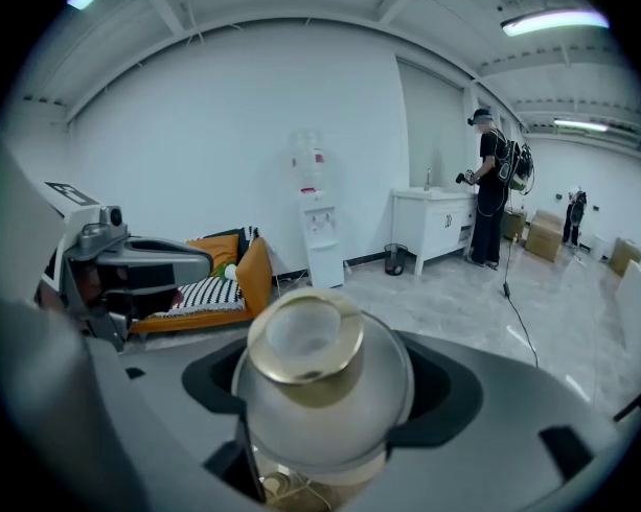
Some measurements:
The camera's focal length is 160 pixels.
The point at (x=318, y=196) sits 1.17 m from the camera.
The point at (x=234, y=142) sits 1.13 m from the camera.
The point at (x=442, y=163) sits 1.80 m from the camera.
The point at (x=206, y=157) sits 1.12 m from the camera.
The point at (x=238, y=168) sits 1.24 m from the camera.
